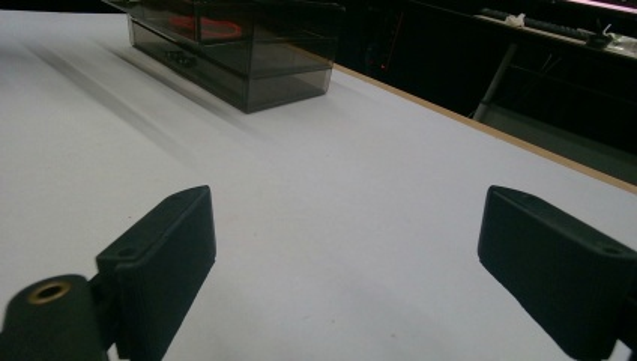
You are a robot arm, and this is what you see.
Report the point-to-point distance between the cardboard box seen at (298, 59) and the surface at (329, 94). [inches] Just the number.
Cardboard box not visible
